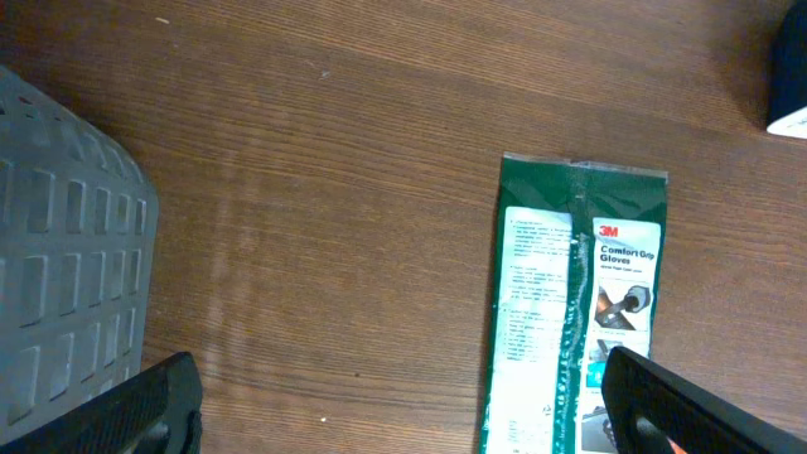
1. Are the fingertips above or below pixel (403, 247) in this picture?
below
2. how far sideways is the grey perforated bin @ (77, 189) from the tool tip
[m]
left: 0.160 meters
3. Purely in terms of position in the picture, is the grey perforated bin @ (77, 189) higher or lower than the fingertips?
higher
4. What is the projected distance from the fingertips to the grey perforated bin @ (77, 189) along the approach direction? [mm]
about 116 millimeters
